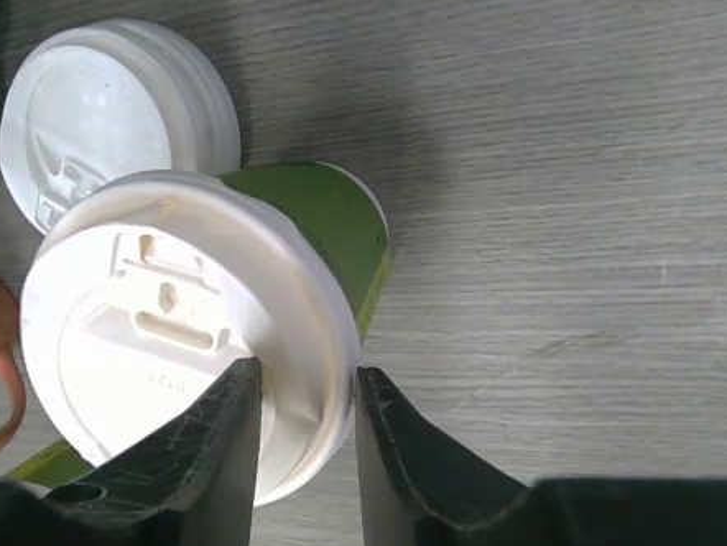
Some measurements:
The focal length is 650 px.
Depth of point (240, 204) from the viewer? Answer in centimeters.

About 14 centimeters.

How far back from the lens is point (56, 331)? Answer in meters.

About 0.15 meters.

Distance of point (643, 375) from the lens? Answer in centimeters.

About 24 centimeters.

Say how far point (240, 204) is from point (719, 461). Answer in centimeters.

About 21 centimeters.

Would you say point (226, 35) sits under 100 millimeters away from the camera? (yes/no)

No.

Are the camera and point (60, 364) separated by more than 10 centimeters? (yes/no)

Yes.

